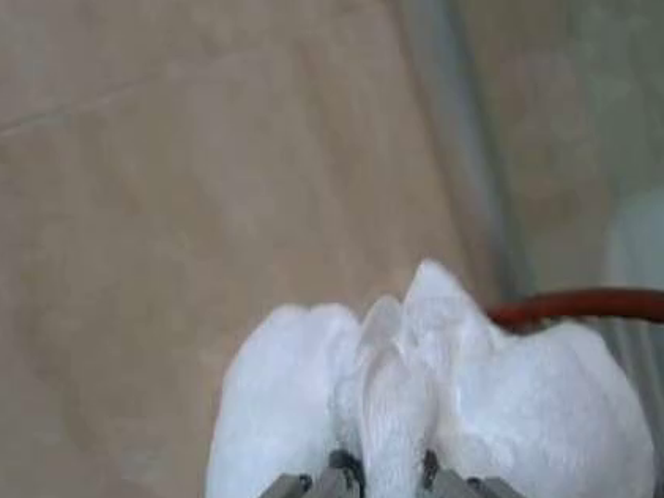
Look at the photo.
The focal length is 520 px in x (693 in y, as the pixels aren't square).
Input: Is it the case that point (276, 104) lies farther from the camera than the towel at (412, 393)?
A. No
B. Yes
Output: B. Yes
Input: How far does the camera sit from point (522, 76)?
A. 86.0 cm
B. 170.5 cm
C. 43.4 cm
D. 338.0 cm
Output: C. 43.4 cm
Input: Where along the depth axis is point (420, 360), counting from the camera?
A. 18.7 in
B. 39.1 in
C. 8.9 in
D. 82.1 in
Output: C. 8.9 in
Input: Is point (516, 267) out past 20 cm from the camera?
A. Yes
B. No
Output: A. Yes
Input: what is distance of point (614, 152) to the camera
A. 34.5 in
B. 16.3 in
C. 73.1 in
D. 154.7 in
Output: B. 16.3 in
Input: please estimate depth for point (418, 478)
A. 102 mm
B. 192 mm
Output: B. 192 mm
